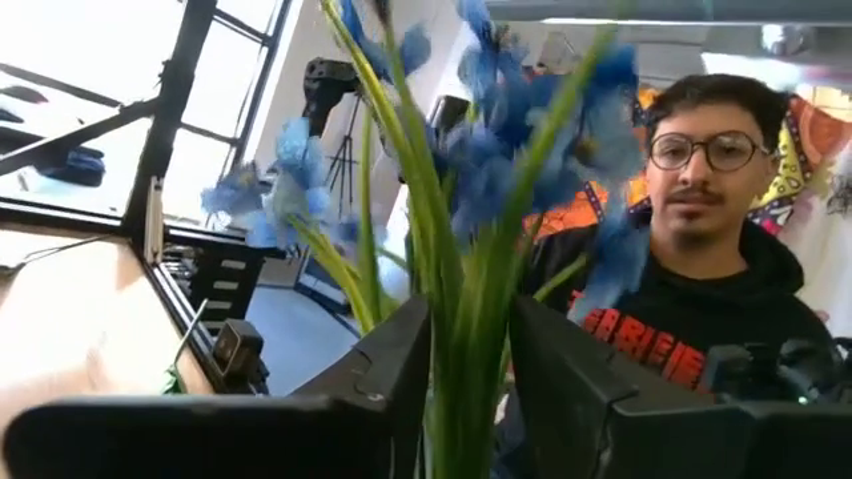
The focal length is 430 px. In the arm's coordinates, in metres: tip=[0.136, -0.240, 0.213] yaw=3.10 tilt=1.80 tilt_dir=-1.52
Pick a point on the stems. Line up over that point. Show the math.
Stems: at (458, 319)
Where the gripper would land: (469, 318)
Error right in the picture ~ -0.004 m
Error up in the picture ~ -0.005 m
Picture right, in the arm's axes = (cos(yaw), sin(yaw)) = (cos(3.10), sin(3.10)) = (-0.999, 0.042)
Picture up, in the arm's axes = (-sin(yaw), cos(yaw)) = (-0.042, -0.999)
Move = error right * picture right + error up * picture up = -0.004 * (-0.999, 0.042) + (-0.005) * (-0.042, -0.999) = (0.004, 0.005) m
Goal = tip + move = (0.136, -0.240) + (0.004, 0.005) = (0.140, -0.235) m
Distance to move = sqrt(0.004**2 + 0.005**2) = 0.006 m
Lined up to begin with (within 0.02 m)? 0.006 < 0.02, so yes
